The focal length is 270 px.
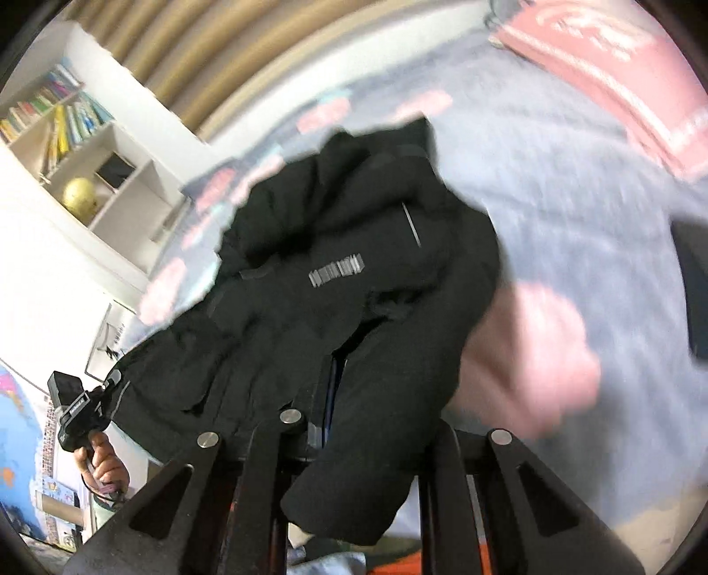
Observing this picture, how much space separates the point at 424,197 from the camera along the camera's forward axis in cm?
28.8

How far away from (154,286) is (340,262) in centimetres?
90.4

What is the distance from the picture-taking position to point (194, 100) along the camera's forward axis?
2.492 feet

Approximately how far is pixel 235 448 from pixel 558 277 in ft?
0.791

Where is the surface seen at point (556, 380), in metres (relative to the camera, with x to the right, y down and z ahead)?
(0.141, 0.059, 0.141)

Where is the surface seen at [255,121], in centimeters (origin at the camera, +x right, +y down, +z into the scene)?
(-40.3, -72.0, 91.3)

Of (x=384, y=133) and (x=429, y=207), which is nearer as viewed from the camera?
(x=429, y=207)

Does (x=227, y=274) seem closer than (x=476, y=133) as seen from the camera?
No

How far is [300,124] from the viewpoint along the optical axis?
0.815 metres

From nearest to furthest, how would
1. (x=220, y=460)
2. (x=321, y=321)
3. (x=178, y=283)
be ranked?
(x=220, y=460), (x=321, y=321), (x=178, y=283)

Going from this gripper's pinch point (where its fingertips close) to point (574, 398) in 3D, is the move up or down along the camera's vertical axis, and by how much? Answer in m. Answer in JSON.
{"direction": "down", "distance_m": 0.034}

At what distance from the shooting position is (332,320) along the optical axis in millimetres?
268

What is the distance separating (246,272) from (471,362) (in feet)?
1.244

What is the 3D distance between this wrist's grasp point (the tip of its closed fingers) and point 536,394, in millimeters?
130

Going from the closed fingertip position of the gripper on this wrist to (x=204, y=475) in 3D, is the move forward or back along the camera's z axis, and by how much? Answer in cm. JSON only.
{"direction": "back", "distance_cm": 7.8}

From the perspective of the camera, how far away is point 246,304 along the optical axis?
0.375 meters

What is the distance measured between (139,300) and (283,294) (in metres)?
0.974

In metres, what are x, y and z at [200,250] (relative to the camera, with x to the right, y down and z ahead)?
(-0.450, -0.132, 0.710)

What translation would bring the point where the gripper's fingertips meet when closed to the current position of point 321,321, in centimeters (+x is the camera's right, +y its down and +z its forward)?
(-3.3, -0.9, 14.8)

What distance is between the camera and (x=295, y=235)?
355 mm

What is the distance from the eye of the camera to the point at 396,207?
312 mm

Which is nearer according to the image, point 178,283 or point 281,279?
point 281,279

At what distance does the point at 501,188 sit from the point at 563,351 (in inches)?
7.68

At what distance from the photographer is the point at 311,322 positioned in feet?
0.932

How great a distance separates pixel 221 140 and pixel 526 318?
1.278m

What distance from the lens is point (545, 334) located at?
162 millimetres

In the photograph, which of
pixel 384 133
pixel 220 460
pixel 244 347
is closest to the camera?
pixel 220 460
